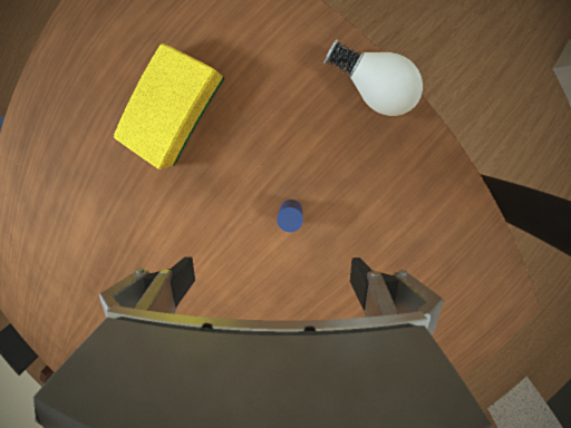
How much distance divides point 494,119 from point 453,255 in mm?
1128

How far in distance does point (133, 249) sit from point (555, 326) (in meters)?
2.79

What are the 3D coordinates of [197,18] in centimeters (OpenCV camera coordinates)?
(-9.1, -20.4, 21.1)

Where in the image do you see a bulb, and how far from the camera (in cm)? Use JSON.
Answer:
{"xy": [380, 78], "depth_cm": 17.5}

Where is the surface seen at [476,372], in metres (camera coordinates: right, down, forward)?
(1.421, 1.181, 1.339)

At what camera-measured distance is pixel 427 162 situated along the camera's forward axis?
0.24m

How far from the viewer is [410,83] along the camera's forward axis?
0.17 meters

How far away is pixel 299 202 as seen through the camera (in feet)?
0.85

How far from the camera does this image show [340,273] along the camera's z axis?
277mm

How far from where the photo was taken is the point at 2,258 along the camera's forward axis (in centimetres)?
32.5

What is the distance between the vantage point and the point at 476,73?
2.816 feet

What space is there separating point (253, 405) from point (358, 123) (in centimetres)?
24.0

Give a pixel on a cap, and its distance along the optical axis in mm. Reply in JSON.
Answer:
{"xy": [290, 215], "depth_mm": 230}

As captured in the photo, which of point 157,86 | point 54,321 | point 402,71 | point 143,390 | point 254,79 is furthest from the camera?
point 54,321

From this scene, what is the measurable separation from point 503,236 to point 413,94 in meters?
0.23

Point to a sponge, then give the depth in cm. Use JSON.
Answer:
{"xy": [167, 106], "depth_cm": 20.8}

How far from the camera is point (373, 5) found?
0.82 metres

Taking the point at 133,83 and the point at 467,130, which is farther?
the point at 467,130

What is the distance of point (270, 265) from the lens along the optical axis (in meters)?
0.28

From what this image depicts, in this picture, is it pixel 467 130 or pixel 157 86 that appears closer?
pixel 157 86
